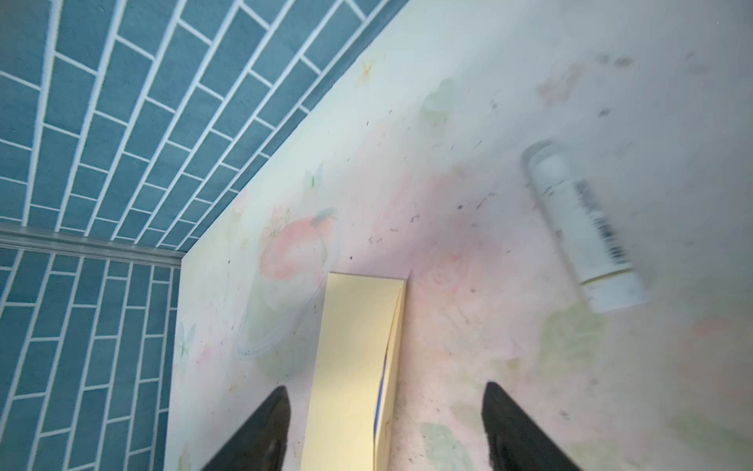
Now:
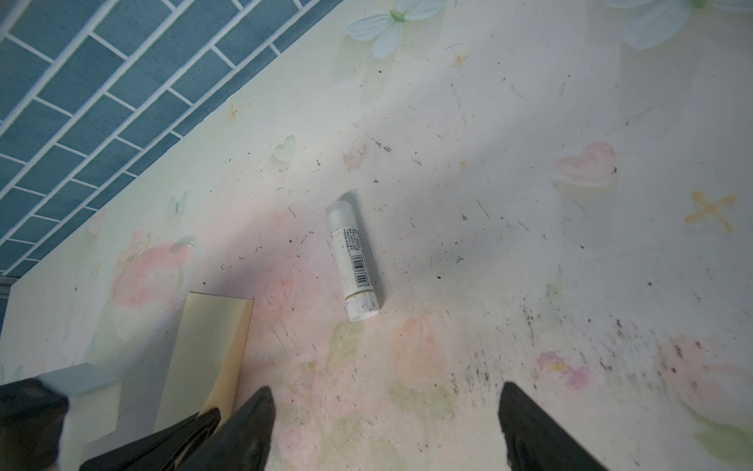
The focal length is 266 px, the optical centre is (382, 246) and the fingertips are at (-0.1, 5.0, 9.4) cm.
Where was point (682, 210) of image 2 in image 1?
out of view
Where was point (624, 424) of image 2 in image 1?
out of view
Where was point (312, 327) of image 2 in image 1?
[508, 316]
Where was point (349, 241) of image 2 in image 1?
[587, 198]
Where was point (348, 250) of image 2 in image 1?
[587, 210]
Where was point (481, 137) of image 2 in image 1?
out of view
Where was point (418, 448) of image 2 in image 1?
out of view
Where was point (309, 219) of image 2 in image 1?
[487, 177]
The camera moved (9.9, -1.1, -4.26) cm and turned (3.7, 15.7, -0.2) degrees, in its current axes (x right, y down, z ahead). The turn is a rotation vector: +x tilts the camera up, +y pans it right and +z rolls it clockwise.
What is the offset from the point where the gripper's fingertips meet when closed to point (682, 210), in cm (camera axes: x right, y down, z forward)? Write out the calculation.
In image 1: out of view, so can't triangulate
Estimated depth ≈ 16.2 cm
Right of the camera = (x - centre x) · depth / focal length = (682 - 382) · 16.2 / 266 = 18.3 cm
Down from the camera = (y - centre y) · depth / focal length = (210 - 246) · 16.2 / 266 = -2.2 cm
Offset = (right, down, depth) - fingertips = (18.3, -2.2, 16.2) - (-0.1, 5.0, 9.4) = (18.4, -7.2, 6.8) cm
Would closing now pinch that exact spot? no
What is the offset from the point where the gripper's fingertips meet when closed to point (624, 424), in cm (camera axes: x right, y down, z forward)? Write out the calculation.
In image 1: out of view, so can't triangulate
Estimated depth ≈ 15.0 cm
Right of the camera ≈ 13.7 cm
Down from the camera ≈ 9.4 cm
Offset = (right, down, depth) - fingertips = (13.7, 9.4, 15.0) - (-0.1, 5.0, 9.4) = (13.8, 4.4, 5.6) cm
Would closing now pinch that exact spot? no
